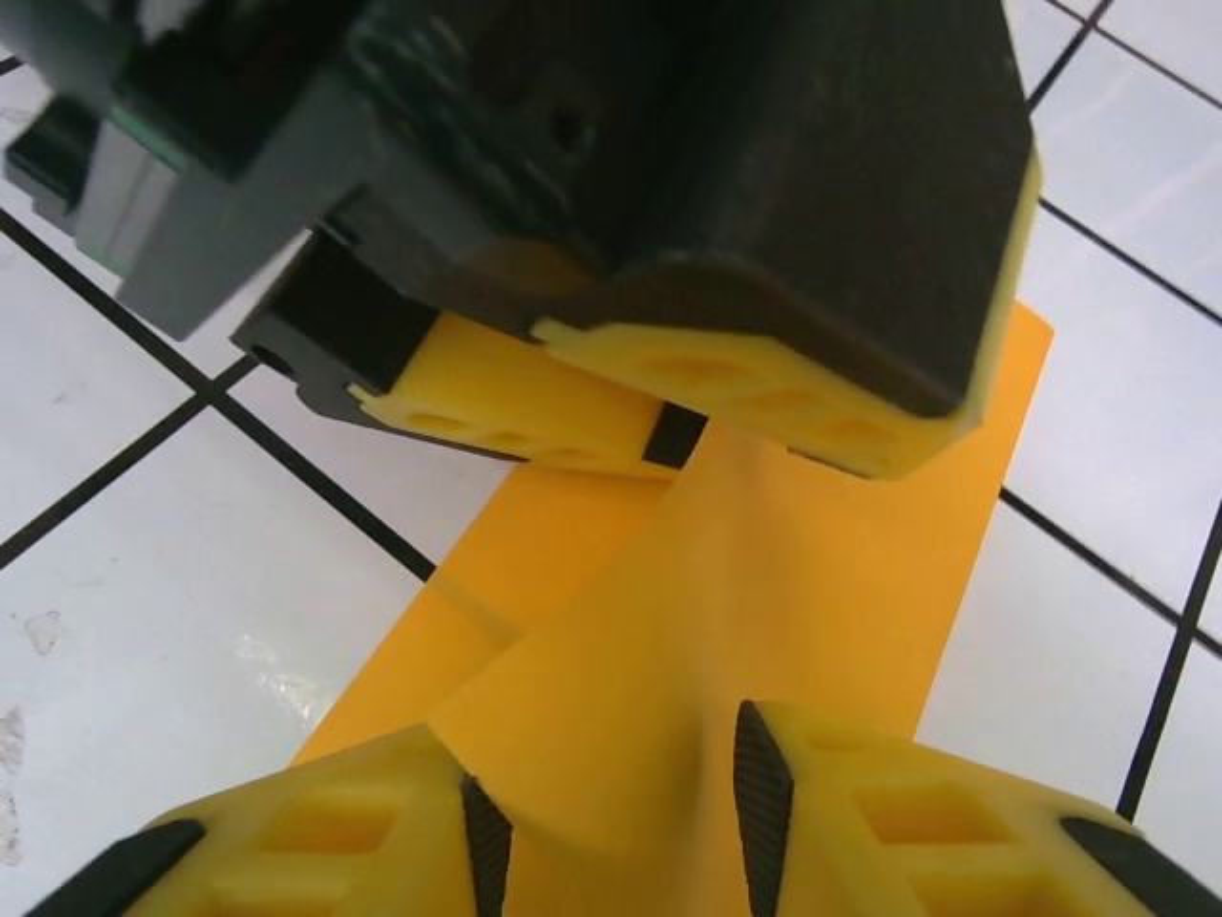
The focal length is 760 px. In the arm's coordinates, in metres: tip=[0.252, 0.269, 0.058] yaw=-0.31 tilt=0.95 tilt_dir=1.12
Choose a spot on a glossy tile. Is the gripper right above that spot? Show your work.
Glossy tile: at (1131, 144)
Where the gripper would land: (576, 779)
Offset right in the image ≈ 0.182 m
Offset up in the image ≈ 0.193 m
Image right, in the arm's axes = (cos(yaw), sin(yaw)) = (cos(-0.31), sin(-0.31)) = (0.952, -0.305)
Image up, in the arm's axes = (-sin(yaw), cos(yaw)) = (0.305, 0.952)
Move = offset right × image right + offset up × image up = 0.182 × (0.952, -0.305) + 0.193 × (0.305, 0.952) = (0.232, 0.128) m
Target = tip + move = (0.252, 0.269) + (0.232, 0.128) = (0.484, 0.397) m
Distance to move = √(0.232² + 0.128²) = 0.265 m
Lined up (within 0.02 m)? 0.265 ≥ 0.02, so no
